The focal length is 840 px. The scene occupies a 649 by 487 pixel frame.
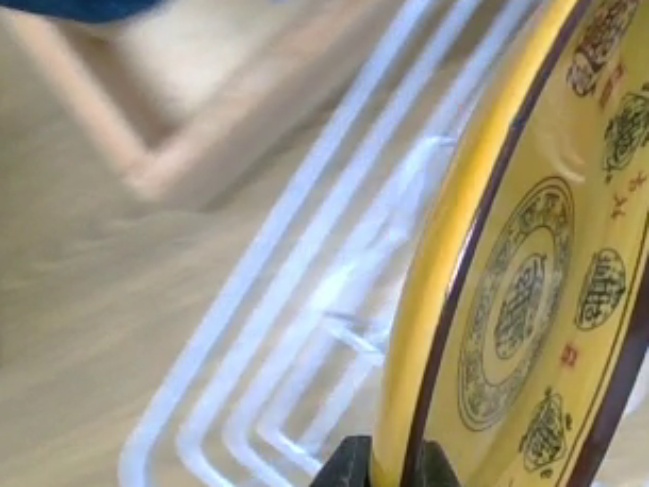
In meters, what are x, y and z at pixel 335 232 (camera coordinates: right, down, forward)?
(0.006, -0.005, 0.416)

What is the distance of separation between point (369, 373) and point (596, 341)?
8.01 inches

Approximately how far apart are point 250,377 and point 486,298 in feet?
0.901

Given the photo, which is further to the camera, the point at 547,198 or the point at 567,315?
the point at 567,315

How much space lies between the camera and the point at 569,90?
0.166m

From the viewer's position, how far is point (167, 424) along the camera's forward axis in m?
0.441

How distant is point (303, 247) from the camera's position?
421 mm

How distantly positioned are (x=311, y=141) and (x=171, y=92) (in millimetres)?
77

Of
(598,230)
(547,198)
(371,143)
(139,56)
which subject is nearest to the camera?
(547,198)

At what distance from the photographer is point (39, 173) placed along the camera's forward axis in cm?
47.0

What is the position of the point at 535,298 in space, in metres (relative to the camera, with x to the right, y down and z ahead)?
(0.049, 0.013, 0.189)

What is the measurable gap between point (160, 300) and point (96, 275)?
3.9 centimetres

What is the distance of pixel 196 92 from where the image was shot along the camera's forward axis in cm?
43.7

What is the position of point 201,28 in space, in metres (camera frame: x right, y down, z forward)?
(-0.059, -0.104, 0.437)

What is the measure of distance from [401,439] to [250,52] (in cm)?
33.8

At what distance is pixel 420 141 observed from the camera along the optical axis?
403 mm

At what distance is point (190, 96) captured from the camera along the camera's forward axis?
43.8 cm

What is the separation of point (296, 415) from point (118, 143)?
153 mm

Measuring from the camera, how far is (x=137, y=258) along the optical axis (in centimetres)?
45.0

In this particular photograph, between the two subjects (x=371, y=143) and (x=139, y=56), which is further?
(x=139, y=56)

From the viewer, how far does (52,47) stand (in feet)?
1.331

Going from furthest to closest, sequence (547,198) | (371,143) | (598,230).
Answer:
(371,143) → (598,230) → (547,198)
